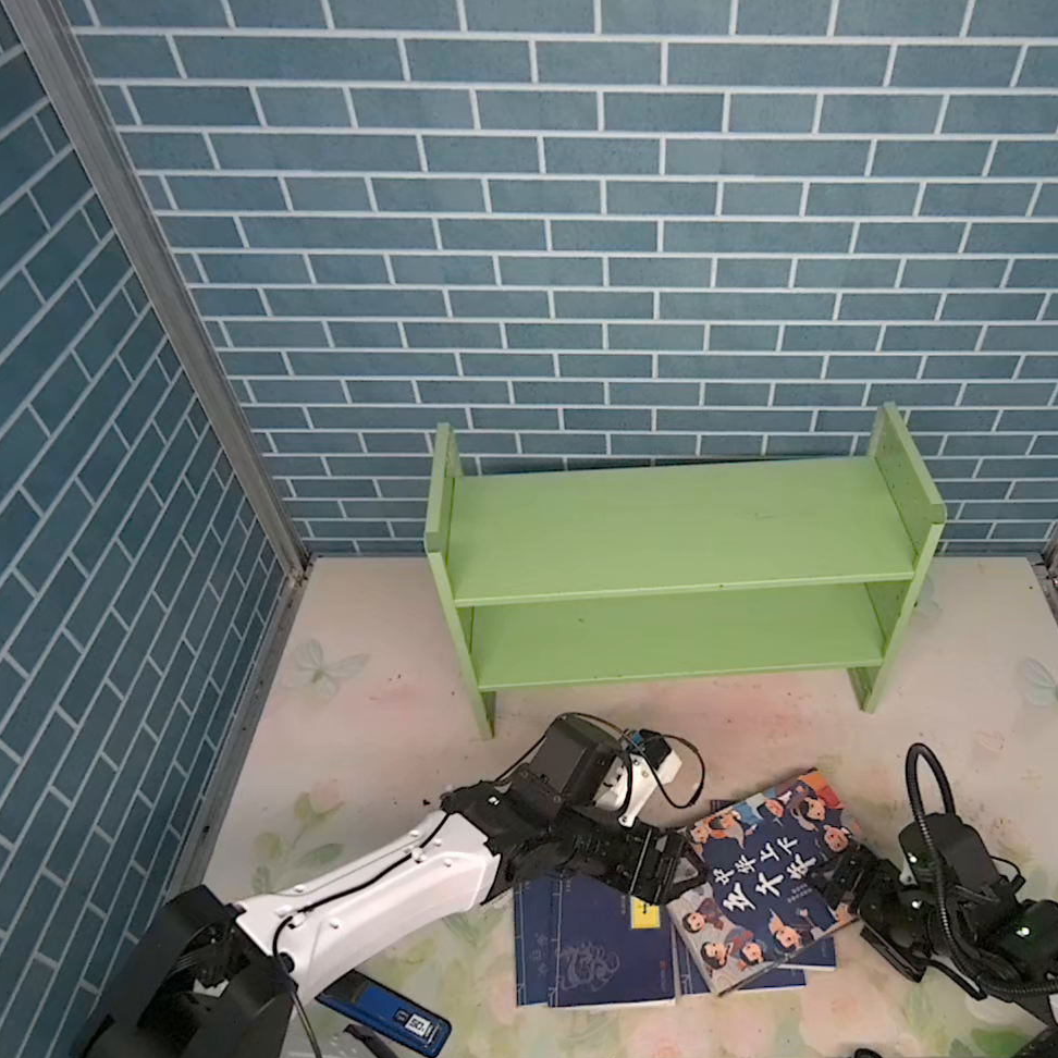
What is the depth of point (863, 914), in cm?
75.7
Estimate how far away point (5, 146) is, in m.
0.717
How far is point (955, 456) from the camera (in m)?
1.141
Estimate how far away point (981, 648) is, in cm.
117.5
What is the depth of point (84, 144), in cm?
80.8
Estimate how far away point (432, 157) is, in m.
0.843
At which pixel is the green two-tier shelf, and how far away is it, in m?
(569, 578), 0.829 m
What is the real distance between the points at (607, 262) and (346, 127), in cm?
29.9
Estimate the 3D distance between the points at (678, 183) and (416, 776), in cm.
75.5
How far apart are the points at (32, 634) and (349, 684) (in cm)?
39.8
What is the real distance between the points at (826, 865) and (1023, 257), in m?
0.733
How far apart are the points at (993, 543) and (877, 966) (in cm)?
72.0
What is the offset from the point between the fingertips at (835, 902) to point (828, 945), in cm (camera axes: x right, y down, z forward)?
-1.1, 3.9, -1.8
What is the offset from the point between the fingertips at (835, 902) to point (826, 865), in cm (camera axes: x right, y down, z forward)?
-1.8, -5.1, -3.7
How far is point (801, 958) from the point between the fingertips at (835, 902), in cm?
7.2
